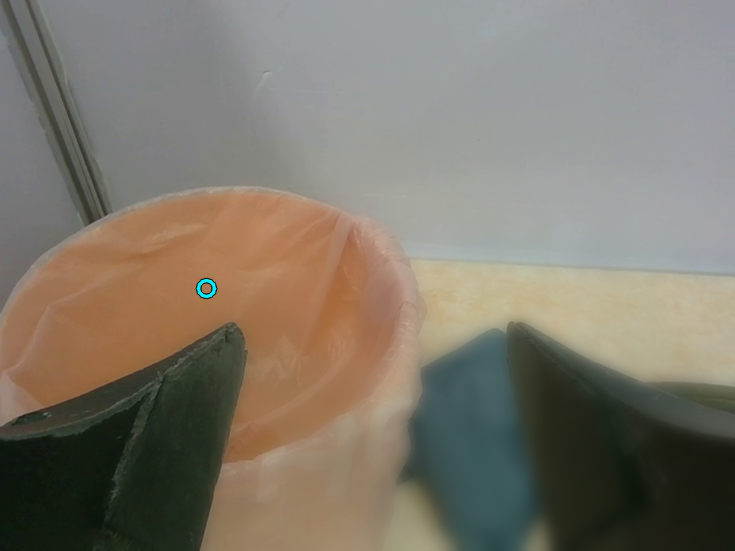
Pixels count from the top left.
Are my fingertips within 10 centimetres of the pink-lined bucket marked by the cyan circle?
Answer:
No
